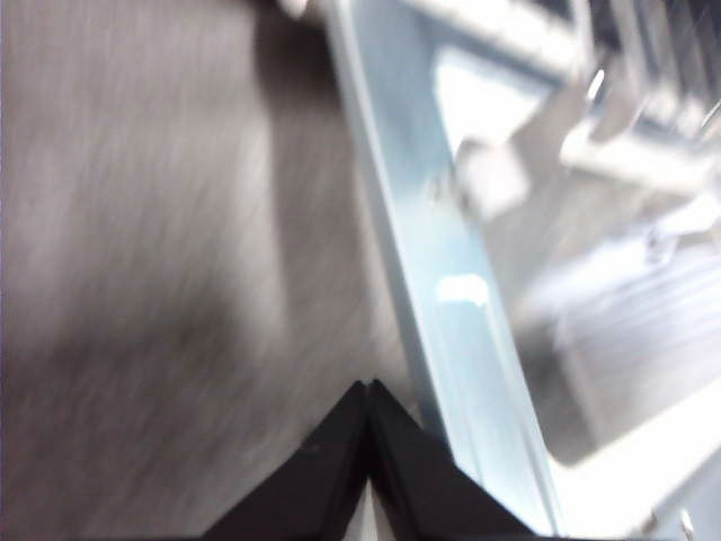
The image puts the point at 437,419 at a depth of 12 cm.
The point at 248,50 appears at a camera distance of 16 cm.
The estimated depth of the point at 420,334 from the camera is 12 cm.
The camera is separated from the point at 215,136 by 15 cm.
